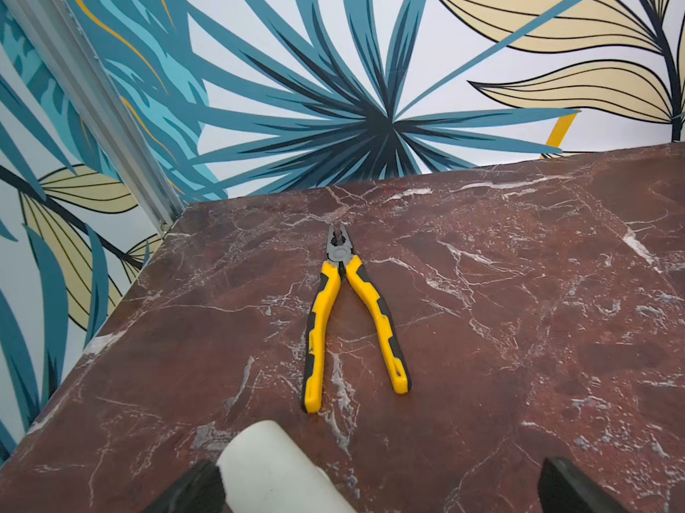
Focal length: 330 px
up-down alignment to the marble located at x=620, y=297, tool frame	down: 3.2cm
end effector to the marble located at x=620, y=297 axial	15.2cm
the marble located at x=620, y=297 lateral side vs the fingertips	right
